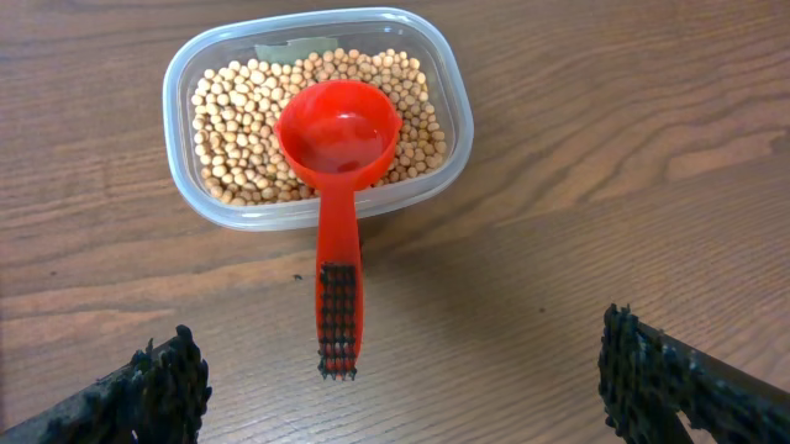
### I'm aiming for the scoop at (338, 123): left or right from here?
Left.

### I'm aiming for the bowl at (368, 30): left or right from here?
Left.

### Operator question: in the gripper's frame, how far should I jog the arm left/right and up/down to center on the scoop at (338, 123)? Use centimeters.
Left by 3.2 centimeters; up by 2.4 centimeters.

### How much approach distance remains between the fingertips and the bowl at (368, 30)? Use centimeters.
Around 19.0 centimeters.

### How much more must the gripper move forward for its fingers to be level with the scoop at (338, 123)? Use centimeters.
Around 16.9 centimeters.

